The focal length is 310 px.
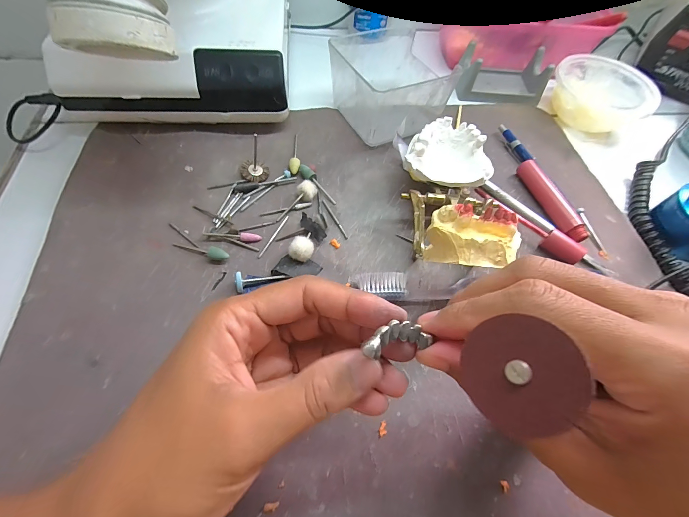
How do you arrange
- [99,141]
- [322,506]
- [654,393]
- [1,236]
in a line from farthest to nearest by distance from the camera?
[99,141], [1,236], [322,506], [654,393]

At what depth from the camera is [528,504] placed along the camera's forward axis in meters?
0.177

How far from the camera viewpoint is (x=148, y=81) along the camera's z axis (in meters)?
0.259

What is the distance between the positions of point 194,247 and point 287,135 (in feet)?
0.455

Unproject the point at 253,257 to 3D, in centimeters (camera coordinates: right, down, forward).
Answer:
(-7.0, -0.1, 24.1)

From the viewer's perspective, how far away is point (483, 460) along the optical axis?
0.185 meters

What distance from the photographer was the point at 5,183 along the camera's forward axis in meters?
0.265

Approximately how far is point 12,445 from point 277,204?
218 millimetres

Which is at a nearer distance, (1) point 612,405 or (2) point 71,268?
(1) point 612,405

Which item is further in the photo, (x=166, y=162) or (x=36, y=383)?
(x=166, y=162)

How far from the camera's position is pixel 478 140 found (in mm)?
259

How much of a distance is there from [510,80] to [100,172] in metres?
0.452

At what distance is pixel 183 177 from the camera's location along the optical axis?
0.892ft

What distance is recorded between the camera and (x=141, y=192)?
261 mm

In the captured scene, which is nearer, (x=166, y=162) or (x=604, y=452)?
(x=604, y=452)

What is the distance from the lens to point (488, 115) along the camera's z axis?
1.145ft

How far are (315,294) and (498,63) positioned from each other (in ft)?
1.377

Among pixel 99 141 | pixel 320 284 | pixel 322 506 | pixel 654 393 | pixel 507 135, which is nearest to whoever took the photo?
pixel 654 393

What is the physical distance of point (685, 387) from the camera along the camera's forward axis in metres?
0.082

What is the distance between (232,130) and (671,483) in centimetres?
36.0

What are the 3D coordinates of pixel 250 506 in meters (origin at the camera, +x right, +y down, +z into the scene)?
(-0.050, 0.132, 0.167)

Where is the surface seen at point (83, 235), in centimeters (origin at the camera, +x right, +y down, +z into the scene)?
(-19.8, -1.7, 23.7)

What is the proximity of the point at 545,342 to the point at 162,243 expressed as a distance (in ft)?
0.832
